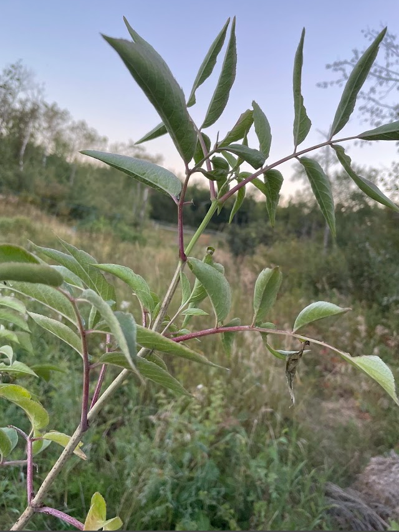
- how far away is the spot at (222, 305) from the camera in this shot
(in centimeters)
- From the lens, the spot at (222, 305) is about 37.1 centimeters away.
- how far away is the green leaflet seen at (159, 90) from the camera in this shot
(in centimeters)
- From the lens, the green leaflet seen at (159, 90) is about 28.5 centimeters away.
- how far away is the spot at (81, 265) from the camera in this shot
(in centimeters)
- From the lens, the spot at (81, 265) is about 36.1 centimeters away.
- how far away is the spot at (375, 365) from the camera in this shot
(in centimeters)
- From the lens, the spot at (375, 365) is about 34.0 centimeters away.
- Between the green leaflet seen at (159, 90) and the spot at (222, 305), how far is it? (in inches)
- A string stretched from the spot at (222, 305) to the green leaflet seen at (159, 90) would measure 6.4 inches.
